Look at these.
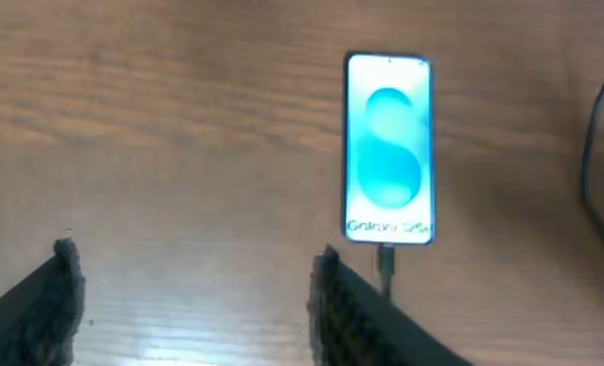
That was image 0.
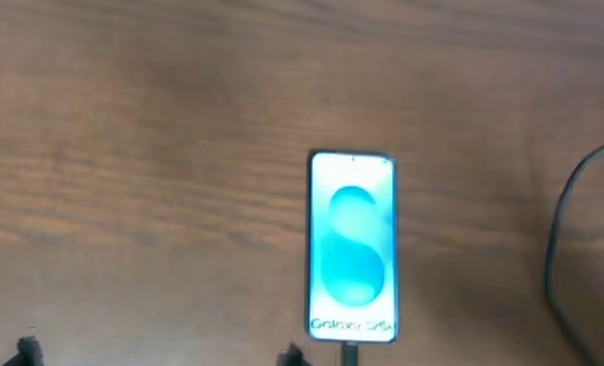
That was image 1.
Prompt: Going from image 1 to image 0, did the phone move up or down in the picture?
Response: up

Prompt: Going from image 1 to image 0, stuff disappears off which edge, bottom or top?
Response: top

